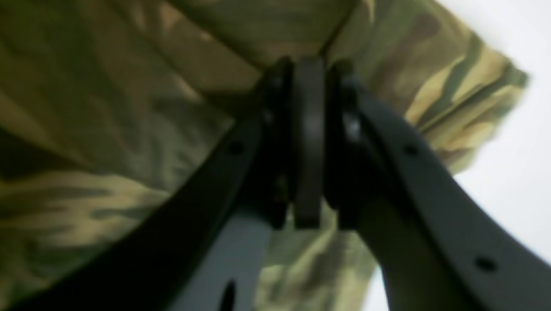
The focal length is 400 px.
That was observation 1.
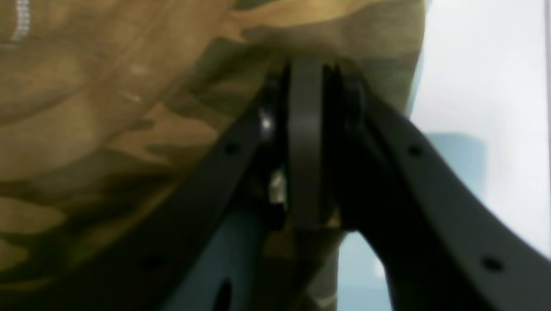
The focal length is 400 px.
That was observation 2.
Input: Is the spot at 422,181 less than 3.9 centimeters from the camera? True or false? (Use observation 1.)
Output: false
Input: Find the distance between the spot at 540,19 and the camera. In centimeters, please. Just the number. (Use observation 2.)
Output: 11
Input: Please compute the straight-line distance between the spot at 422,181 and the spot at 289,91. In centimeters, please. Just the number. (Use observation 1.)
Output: 4
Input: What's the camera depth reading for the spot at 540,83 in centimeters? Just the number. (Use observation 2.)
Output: 12
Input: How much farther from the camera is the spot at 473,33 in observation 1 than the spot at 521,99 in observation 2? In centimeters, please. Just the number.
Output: 5
